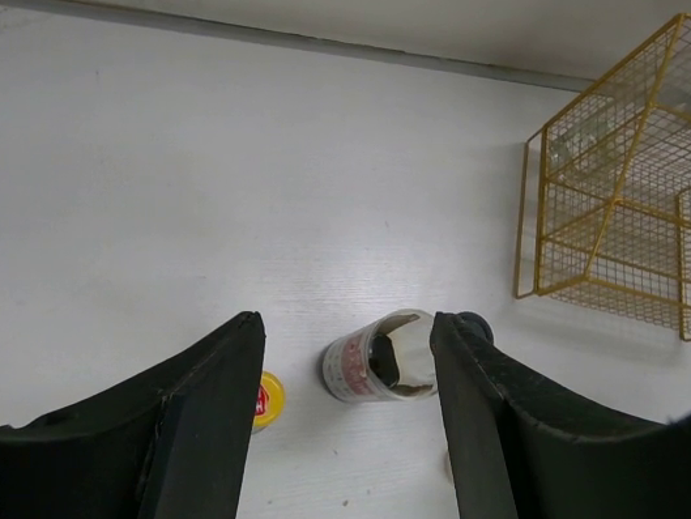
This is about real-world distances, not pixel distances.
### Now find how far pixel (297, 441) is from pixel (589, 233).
432 millimeters

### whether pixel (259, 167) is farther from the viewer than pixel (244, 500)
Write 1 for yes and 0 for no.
1

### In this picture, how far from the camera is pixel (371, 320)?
530 millimeters

